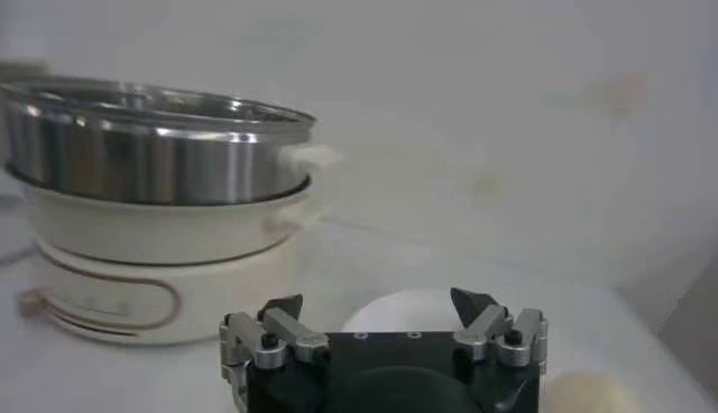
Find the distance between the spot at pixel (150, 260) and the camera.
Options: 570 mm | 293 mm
293 mm
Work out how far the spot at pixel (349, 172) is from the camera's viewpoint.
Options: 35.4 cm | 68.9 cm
68.9 cm
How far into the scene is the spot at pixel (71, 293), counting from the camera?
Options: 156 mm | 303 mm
303 mm
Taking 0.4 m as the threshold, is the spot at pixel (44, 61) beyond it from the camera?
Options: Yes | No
Yes
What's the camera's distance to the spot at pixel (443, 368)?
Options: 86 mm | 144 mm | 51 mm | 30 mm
144 mm
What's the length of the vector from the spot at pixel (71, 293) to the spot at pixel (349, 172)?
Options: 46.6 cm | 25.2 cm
46.6 cm
